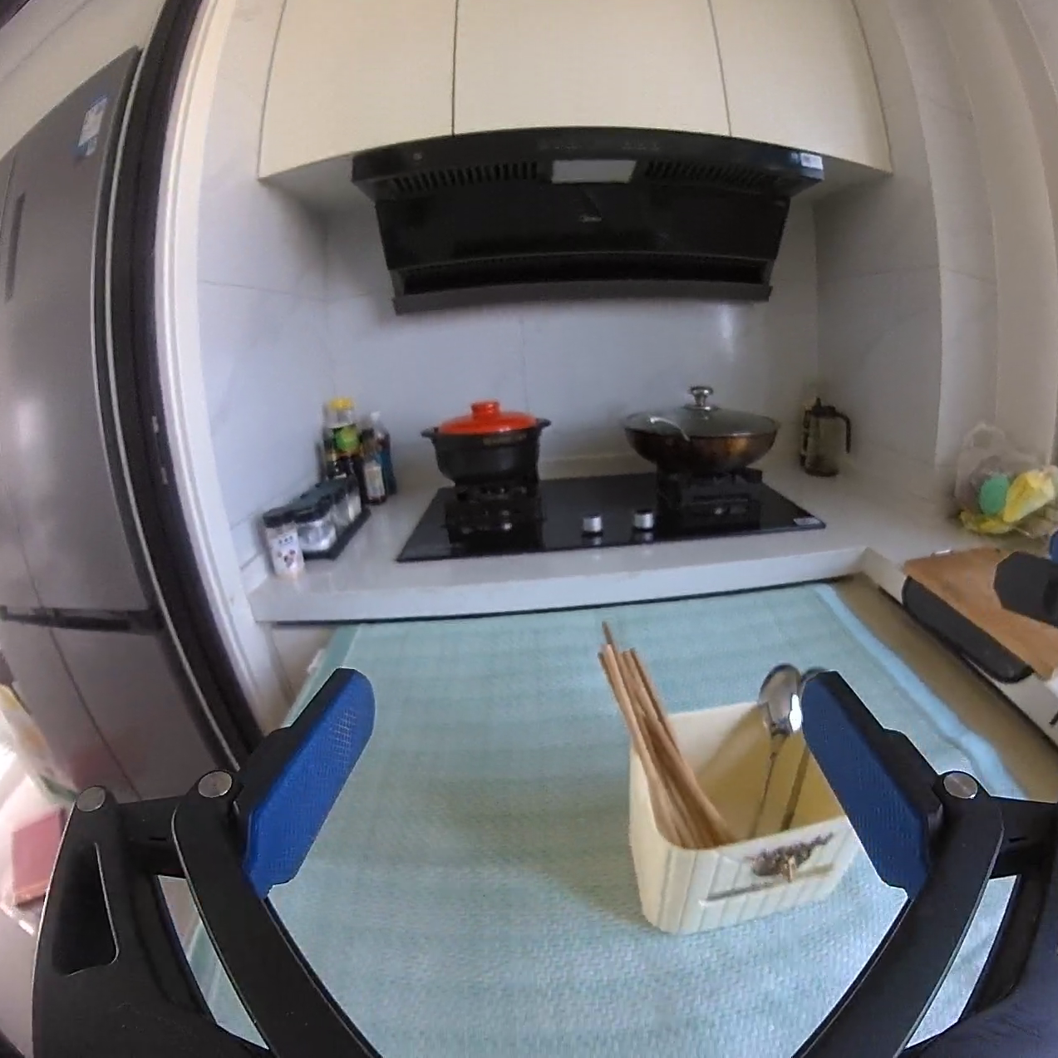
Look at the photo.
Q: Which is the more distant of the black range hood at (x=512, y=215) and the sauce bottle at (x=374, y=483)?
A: the sauce bottle
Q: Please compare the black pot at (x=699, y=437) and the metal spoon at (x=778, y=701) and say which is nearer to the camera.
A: the metal spoon
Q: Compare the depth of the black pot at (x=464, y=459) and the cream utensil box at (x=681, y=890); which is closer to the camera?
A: the cream utensil box
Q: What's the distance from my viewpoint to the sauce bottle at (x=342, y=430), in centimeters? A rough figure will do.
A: roughly 105 cm
